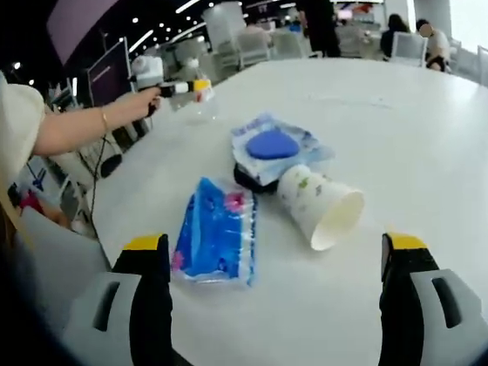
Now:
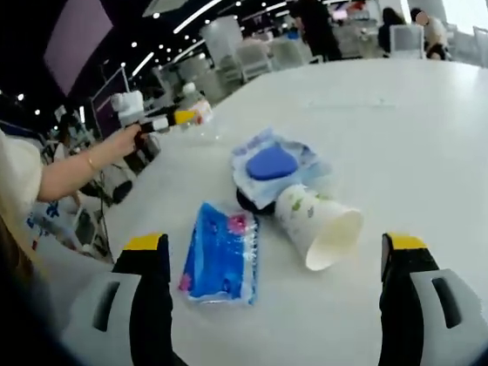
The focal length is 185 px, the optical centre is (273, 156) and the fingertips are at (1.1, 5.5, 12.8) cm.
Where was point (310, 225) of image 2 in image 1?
[318, 202]
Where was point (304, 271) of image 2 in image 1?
[305, 251]
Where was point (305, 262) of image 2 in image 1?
[310, 241]
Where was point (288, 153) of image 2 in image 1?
[289, 137]
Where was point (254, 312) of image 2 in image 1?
[251, 293]
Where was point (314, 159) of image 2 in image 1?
[315, 144]
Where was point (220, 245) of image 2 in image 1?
[217, 222]
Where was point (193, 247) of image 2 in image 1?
[188, 223]
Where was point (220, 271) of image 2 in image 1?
[216, 249]
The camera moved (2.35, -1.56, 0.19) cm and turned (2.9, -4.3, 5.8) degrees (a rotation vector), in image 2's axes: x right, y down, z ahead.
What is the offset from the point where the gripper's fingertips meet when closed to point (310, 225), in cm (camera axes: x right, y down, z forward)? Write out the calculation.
Match in image 1: (318, 202)
Lens distortion: small
With the camera's turn undone = (318, 202) rotated by (-2.9, 4.3, -5.8) degrees = (339, 208)
Parallax in x = 339 - 310 = 29 px
Pixels from centre = 339 - 273 = 66 px
Depth = (focal length * move right - pixels from centre * move ahead) / parallax = (185 * 2.35 - 66 * 0.19) / 29 = (434.75 - 12.54) / 29 = 422.21 / 29 = 14.6 cm
Right of the camera ≈ 3.1 cm
Down from the camera ≈ 5.8 cm
Offset = (right, down, depth) - fingertips = (3.1, 5.8, 14.6) - (1.1, 5.5, 12.8) = (2.0, 0.3, 1.8) cm
Between the fingers? no
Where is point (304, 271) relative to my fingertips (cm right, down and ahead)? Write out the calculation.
Match in image 1: (305, 251)
Lens distortion: large, but it has little effect on this depth
With the camera's turn undone = (305, 251) rotated by (-2.9, 4.3, -5.8) degrees = (331, 260)
Parallax in x = 331 - 304 = 27 px
Pixels from centre = 331 - 273 = 58 px
Depth = (focal length * move right - pixels from centre * move ahead) / parallax = (185 * 2.35 - 58 * 0.19) / 27 = (434.75 - 11.02) / 27 = 423.73 / 27 = 15.7 cm
Right of the camera ≈ 3.1 cm
Down from the camera ≈ 11.5 cm
Offset = (right, down, depth) - fingertips = (3.1, 11.5, 15.7) - (1.1, 5.5, 12.8) = (2.0, 6.0, 2.9) cm
Between the fingers? no
